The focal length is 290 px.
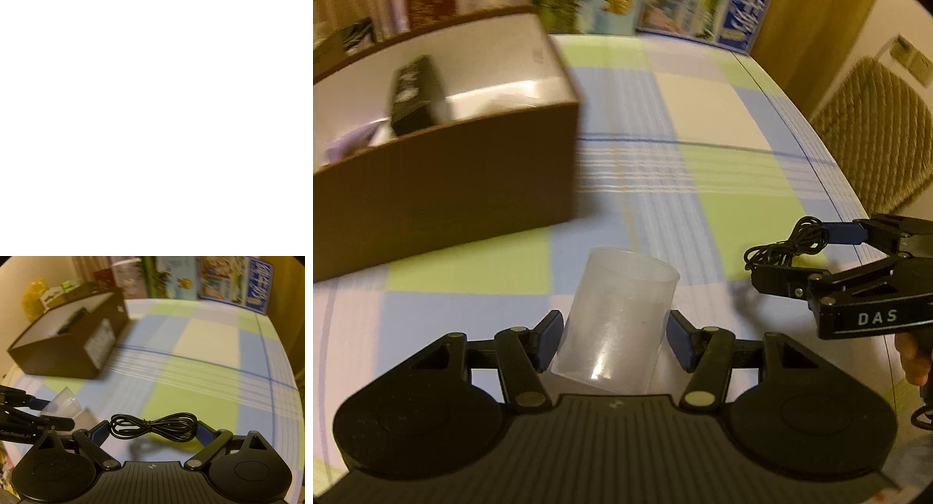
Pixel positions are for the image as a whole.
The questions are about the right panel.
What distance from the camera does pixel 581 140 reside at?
0.935 feet

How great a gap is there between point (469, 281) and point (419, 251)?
2.08 inches

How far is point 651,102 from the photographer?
1.119ft

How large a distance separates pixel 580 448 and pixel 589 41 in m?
0.557

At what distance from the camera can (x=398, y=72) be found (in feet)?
0.660

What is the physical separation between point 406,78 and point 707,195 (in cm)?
32.7

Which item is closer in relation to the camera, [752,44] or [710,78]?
[710,78]

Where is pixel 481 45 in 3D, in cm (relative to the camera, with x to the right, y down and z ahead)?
(-16.1, -24.2, 25.8)

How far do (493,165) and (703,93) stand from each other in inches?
13.93

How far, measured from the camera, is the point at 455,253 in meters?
0.202

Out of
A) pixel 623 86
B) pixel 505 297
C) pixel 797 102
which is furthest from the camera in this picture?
pixel 797 102

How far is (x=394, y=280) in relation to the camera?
18.0 cm

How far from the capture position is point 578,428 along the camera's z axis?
0.051 m

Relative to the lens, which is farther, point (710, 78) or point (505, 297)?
point (710, 78)

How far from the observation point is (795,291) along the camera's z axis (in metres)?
0.143

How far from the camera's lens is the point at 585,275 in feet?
0.485

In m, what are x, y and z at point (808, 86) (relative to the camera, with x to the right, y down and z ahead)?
(0.647, -0.539, 0.697)
